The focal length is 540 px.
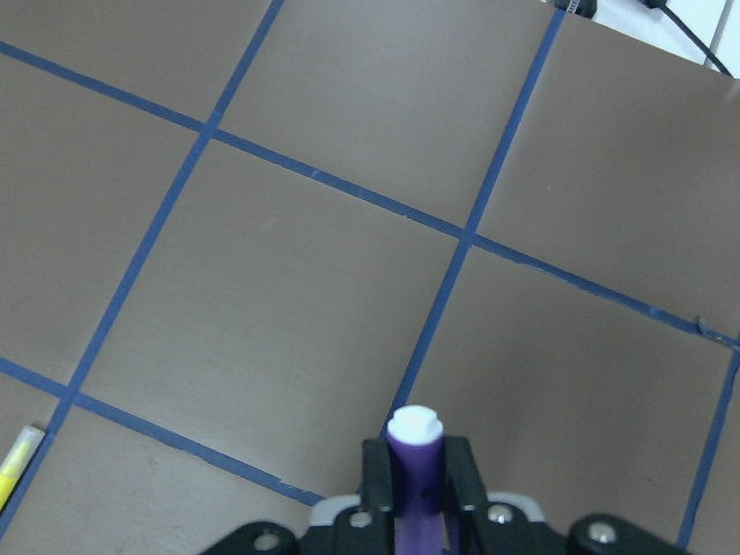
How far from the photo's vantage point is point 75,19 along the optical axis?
45.5cm

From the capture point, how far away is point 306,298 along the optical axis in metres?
0.431

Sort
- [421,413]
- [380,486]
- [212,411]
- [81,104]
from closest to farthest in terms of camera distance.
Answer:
1. [380,486]
2. [421,413]
3. [212,411]
4. [81,104]

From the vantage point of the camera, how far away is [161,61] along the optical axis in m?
0.453

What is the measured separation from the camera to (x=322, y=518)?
4.52 inches

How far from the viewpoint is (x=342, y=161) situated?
0.449 metres

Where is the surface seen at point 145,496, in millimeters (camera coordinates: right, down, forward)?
(-177, 166, 406)

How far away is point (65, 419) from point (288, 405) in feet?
0.557

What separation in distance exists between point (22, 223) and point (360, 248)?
269 millimetres

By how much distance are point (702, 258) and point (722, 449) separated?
0.154 metres

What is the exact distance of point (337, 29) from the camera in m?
0.467

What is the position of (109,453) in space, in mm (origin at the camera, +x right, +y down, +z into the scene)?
(-205, 134, 409)

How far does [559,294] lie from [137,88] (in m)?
0.388

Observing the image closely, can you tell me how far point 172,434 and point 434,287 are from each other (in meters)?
0.232

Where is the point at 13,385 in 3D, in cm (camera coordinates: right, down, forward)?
(-28.1, 8.4, 41.3)

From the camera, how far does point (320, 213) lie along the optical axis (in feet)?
1.450

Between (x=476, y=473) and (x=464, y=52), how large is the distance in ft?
1.374

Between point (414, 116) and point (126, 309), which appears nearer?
point (126, 309)

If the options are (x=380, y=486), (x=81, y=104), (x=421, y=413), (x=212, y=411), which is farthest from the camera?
(x=81, y=104)

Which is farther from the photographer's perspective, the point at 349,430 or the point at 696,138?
the point at 696,138

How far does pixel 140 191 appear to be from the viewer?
0.437 metres

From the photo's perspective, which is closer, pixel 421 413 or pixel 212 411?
pixel 421 413

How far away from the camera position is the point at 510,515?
0.111 meters
